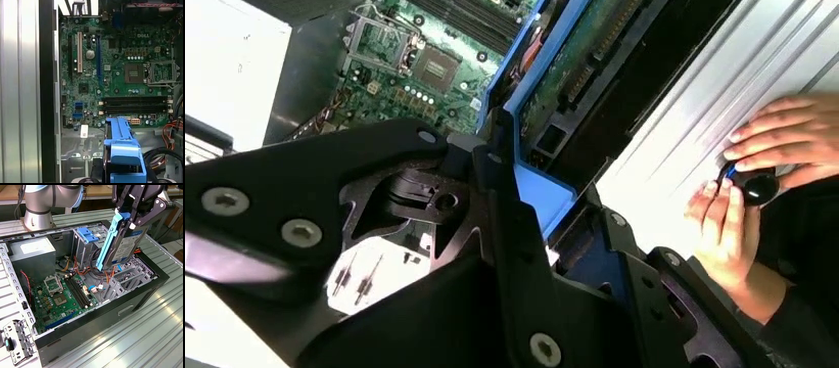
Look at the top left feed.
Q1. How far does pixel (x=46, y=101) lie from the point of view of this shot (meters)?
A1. 0.306m

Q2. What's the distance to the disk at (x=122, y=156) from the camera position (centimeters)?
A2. 12.1cm

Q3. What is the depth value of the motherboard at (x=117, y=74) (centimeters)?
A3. 45.5cm

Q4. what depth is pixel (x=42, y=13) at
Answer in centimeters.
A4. 30.4cm

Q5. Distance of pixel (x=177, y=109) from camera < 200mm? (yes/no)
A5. no

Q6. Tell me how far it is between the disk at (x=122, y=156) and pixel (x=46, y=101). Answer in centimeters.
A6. 20.4cm

